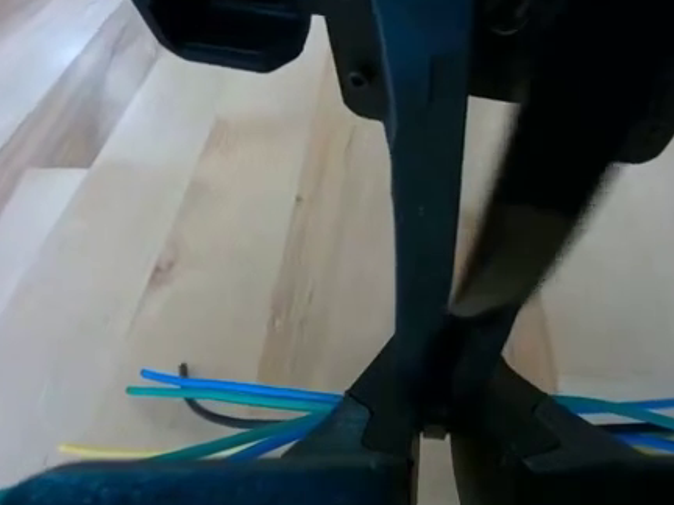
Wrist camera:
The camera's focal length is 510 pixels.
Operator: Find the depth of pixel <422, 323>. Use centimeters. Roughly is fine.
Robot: 7
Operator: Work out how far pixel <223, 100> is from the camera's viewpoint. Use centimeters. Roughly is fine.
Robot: 26
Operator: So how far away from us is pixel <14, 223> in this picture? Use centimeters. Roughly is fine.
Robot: 21
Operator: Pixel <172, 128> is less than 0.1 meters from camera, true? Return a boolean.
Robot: false
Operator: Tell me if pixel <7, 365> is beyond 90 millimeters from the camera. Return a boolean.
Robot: true
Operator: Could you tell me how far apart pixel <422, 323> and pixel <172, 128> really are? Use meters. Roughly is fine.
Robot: 0.21
